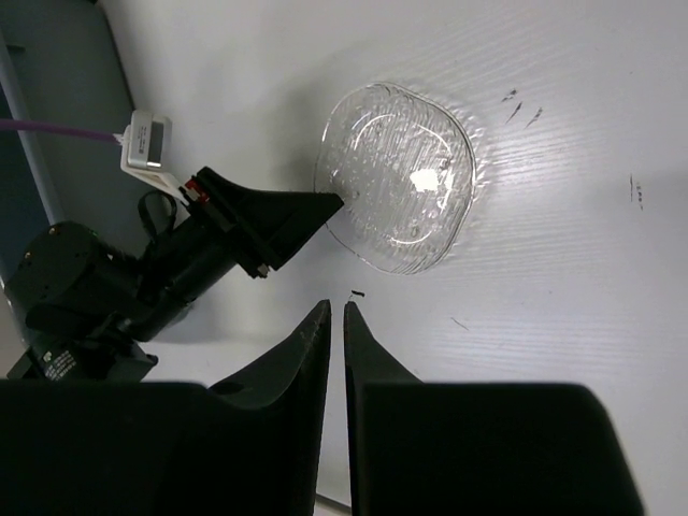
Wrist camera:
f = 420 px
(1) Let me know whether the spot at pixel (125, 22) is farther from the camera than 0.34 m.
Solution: yes
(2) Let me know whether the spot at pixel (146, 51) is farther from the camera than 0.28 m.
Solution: yes
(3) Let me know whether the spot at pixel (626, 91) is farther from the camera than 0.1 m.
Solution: yes
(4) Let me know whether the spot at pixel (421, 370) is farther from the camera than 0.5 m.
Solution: no
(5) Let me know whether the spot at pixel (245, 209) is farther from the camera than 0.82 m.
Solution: no
